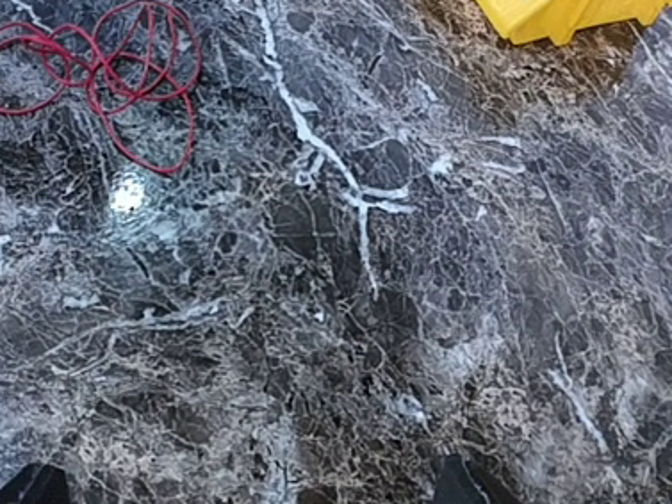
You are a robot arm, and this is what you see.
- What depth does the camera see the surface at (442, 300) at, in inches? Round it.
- around 11 inches
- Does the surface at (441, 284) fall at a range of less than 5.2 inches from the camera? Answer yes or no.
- no
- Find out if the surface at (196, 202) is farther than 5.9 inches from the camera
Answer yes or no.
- yes
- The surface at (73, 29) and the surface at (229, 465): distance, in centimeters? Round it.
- around 24 centimeters
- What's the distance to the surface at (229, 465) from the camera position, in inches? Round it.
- around 9 inches
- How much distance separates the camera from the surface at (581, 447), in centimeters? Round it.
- around 26 centimeters
